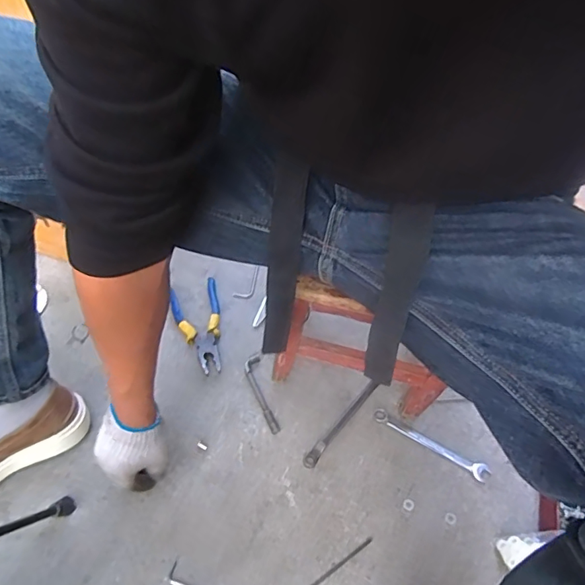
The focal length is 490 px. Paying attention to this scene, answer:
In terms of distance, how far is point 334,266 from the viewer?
465 millimetres

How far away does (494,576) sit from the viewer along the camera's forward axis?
2.113 ft

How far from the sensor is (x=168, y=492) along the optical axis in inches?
26.23

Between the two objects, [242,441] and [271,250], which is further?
[242,441]

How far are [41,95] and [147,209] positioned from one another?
13.4 cm

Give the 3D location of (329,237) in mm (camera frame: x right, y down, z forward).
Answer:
(33, -46, 449)

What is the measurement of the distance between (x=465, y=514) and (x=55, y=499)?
58.3 cm

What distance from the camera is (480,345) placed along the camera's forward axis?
14.31 inches

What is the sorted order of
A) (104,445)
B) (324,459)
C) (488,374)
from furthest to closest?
1. (324,459)
2. (104,445)
3. (488,374)

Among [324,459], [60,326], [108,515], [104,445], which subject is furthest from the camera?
[60,326]

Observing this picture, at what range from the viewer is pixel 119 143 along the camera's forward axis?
12.35 inches

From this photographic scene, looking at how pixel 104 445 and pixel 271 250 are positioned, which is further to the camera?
pixel 104 445

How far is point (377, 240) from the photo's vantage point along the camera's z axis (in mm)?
434

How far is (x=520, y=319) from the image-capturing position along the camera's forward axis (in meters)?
0.362

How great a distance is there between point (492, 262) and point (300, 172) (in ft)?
0.563

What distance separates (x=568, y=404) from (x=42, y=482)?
657 mm

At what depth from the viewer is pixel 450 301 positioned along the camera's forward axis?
391 mm

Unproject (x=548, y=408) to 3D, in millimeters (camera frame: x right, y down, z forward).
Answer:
(168, 78, 325)

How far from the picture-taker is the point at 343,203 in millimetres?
434

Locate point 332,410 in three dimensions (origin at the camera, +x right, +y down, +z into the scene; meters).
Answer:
(0.063, 0.191, 0.766)

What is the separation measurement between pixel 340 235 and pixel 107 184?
20.1cm

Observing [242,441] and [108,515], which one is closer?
[108,515]

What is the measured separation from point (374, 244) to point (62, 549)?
1.838 ft
